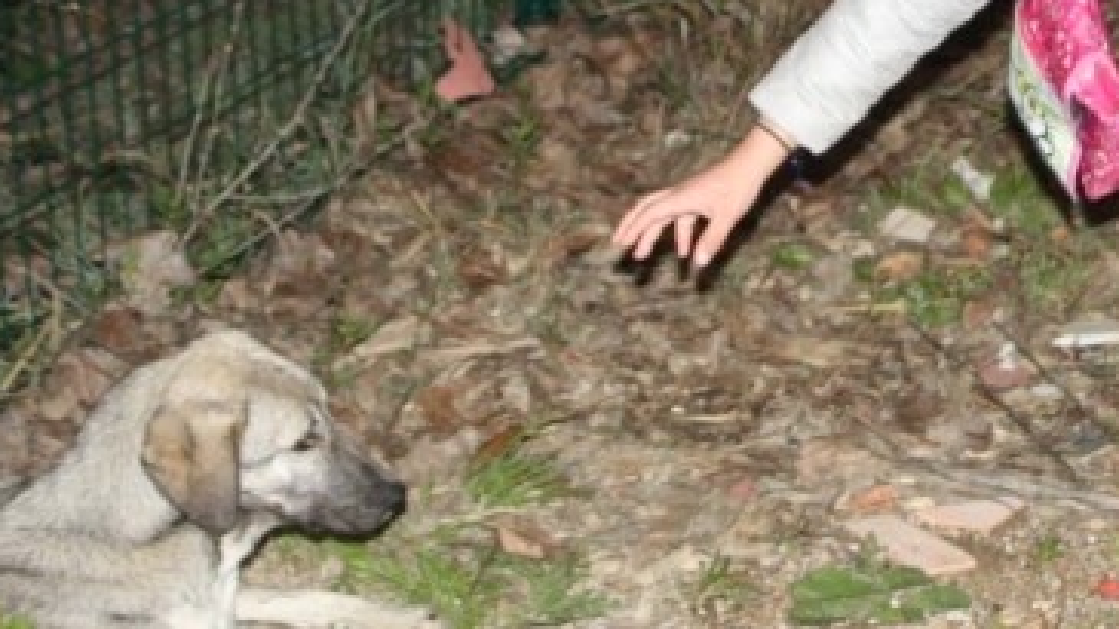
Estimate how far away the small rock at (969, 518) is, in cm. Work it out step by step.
Opposite edges: (908, 509), (1016, 509)
Physical size ≈ 18.8 cm
Size in pixels = 1016 - 908 = 108 px
Focal length ≈ 3010 px
Depth = focal length * physical size / size in pixels = 3010 * 18.8 / 108 = 524.0 cm
